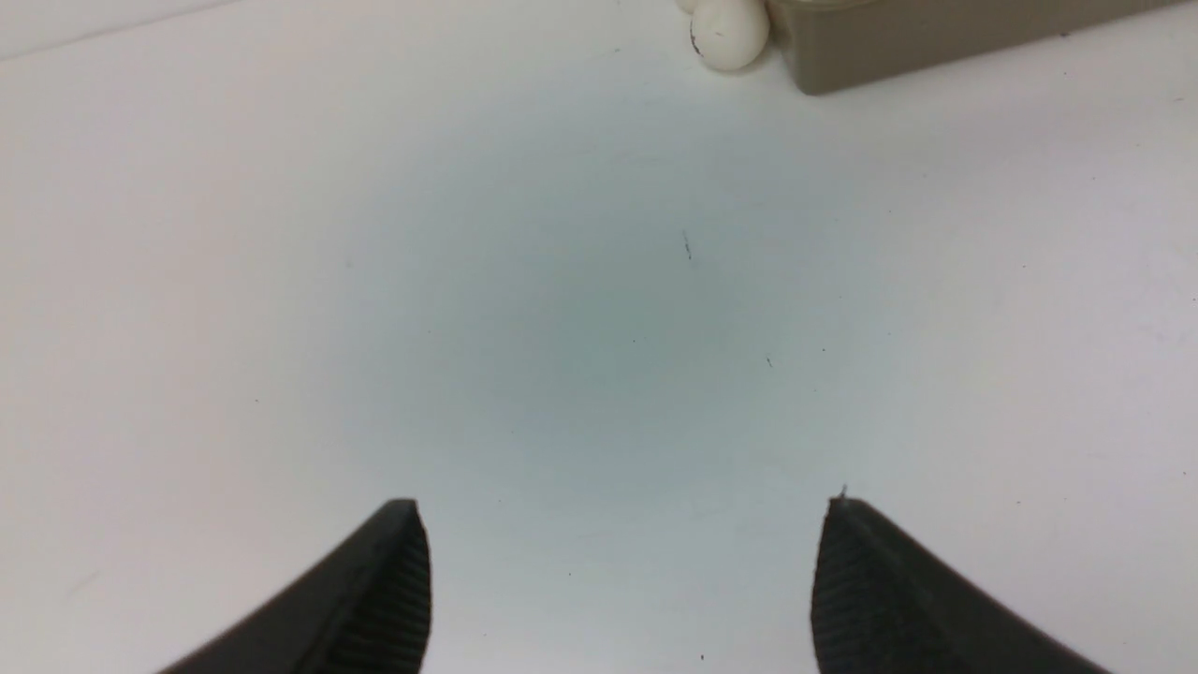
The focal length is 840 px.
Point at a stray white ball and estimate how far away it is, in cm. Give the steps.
Pixel: (730, 33)
Opposite edges: (691, 35), (767, 35)
Apparent size = 767 - 691 = 76 px
Physical size: about 3.8 cm
Depth = focal length * physical size / apparent size = 840 * 3.8 / 76 = 42.0 cm
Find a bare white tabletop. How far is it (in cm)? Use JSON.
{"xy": [580, 309], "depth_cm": 38.5}
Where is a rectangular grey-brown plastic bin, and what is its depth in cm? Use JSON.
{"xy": [899, 47], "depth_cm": 39.5}
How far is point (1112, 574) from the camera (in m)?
0.308
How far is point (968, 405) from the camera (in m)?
0.344
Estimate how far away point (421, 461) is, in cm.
35.8
